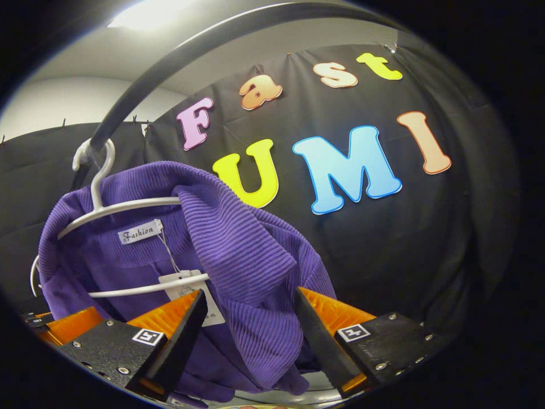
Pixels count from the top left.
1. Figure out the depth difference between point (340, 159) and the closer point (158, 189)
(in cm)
About 49.1 cm.
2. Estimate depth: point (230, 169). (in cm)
About 80.8 cm.
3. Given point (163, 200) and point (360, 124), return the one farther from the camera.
Point (360, 124).
